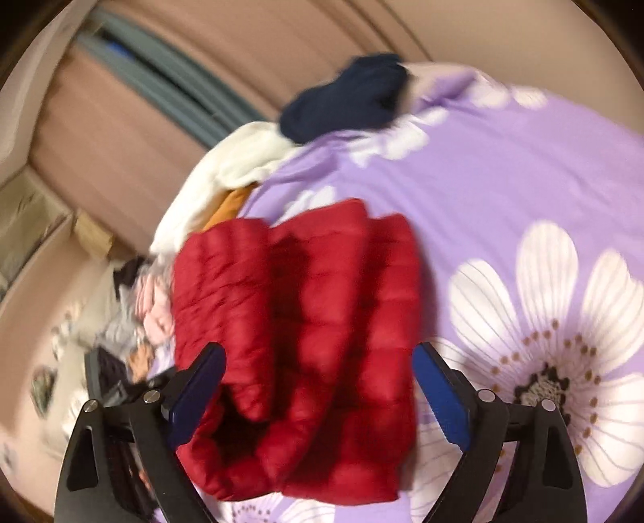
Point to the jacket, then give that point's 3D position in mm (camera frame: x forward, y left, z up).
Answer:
(305, 329), at (164, 11, -36)

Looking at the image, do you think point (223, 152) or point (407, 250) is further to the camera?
point (223, 152)

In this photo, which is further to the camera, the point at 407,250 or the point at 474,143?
the point at 474,143

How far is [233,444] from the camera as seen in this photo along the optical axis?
13.1 cm

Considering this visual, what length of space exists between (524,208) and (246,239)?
8.97 inches

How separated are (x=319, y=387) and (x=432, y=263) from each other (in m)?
0.141

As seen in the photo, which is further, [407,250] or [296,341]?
[407,250]

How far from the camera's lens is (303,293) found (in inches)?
7.07

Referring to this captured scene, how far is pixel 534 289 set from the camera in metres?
0.122

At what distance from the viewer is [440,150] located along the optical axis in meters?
0.267

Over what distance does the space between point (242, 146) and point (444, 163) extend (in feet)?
1.669

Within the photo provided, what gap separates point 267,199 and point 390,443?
516mm

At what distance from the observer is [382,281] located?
177 mm

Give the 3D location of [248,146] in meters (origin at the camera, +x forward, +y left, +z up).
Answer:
(0.553, 0.185, 0.327)

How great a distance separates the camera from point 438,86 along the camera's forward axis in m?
0.297

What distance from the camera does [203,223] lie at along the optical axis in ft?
2.031

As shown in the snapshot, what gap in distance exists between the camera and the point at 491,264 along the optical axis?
6.32 inches

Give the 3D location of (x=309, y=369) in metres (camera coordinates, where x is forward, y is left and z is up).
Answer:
(0.150, 0.008, -0.059)
